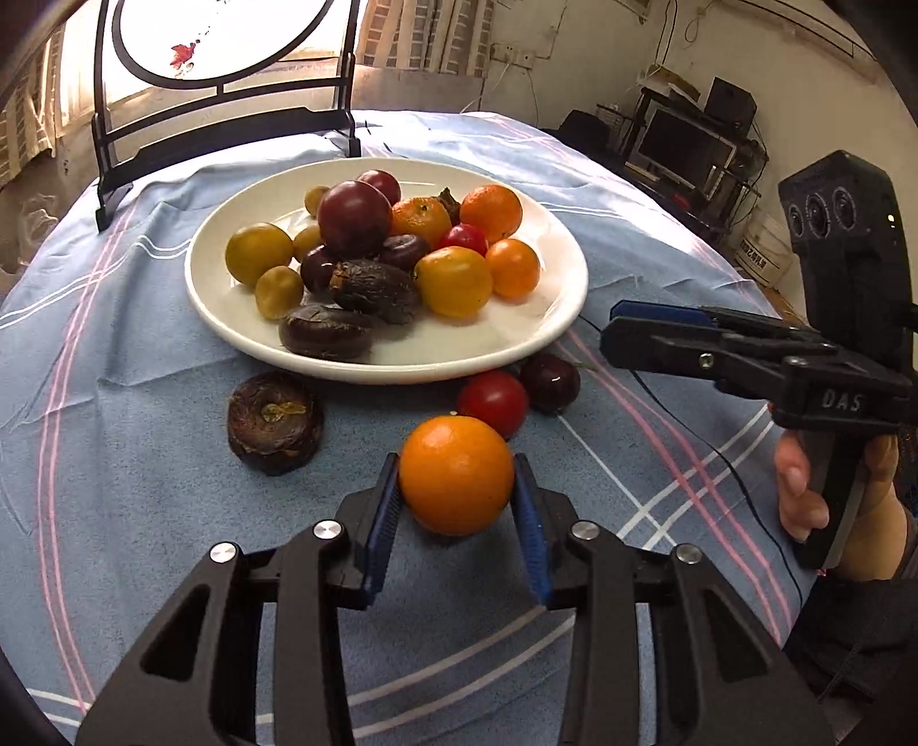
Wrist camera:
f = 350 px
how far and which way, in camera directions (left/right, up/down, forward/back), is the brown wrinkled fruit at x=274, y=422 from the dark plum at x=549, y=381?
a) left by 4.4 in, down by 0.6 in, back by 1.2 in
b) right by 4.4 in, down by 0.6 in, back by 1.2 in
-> a)
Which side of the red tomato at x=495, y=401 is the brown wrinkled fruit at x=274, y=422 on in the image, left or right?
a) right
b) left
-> b)
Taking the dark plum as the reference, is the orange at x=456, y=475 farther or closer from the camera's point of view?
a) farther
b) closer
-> b)
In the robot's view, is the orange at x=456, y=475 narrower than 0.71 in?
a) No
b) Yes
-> a)
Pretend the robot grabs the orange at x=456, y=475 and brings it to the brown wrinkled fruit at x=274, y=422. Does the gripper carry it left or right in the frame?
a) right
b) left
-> b)
